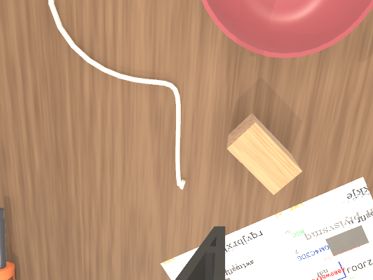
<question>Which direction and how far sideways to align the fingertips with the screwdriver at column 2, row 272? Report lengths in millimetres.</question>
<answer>left 254mm</answer>
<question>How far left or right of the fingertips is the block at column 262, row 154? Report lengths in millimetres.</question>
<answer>left 11mm</answer>
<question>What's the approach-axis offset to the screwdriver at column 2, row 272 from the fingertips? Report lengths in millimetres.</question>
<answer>~117mm</answer>
